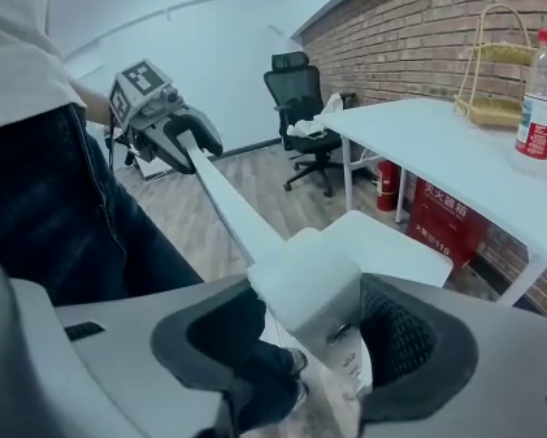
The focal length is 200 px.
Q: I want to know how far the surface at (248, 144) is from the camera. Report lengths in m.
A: The surface at (248, 144) sits about 2.702 m away.
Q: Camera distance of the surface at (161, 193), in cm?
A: 237.3 cm, roughly.
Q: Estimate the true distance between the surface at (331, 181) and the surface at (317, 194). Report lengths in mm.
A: Close to 230 mm.
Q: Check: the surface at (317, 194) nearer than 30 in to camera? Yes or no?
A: No.
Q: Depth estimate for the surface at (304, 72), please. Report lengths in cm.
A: 142.1 cm, roughly.
